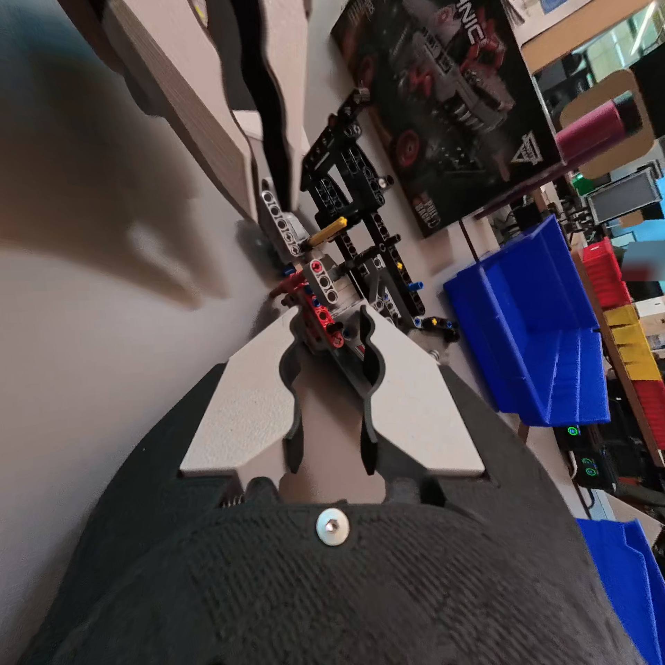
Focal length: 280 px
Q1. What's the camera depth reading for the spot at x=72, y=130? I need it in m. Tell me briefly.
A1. I'd say 0.130 m.

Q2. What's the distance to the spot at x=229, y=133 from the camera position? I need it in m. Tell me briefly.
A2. Its depth is about 0.095 m.

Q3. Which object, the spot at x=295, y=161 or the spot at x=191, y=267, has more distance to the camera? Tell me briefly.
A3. The spot at x=191, y=267.

